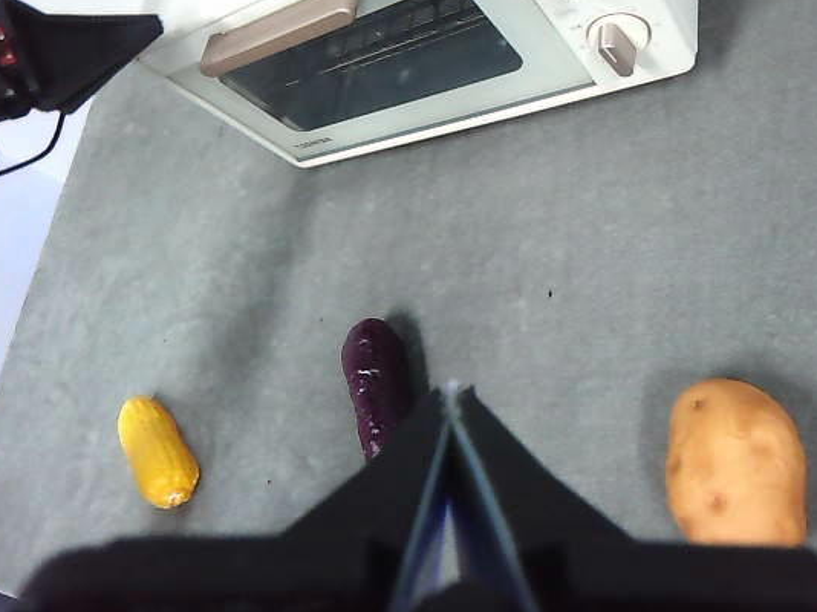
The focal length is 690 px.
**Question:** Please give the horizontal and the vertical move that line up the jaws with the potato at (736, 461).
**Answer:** 130 millimetres right and 127 millimetres down, then it's aligned.

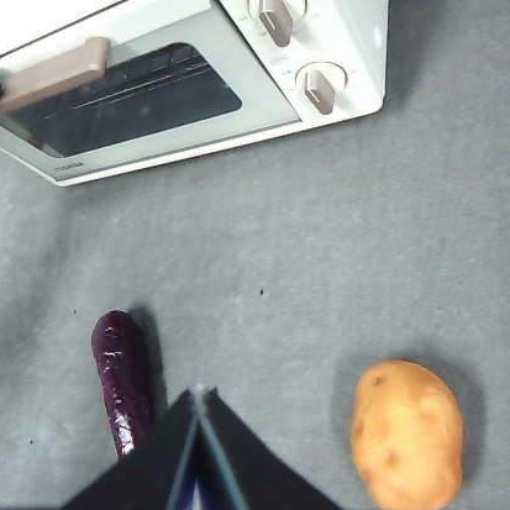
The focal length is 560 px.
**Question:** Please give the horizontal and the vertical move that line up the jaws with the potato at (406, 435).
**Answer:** 118 millimetres right and 120 millimetres down, then it's aligned.

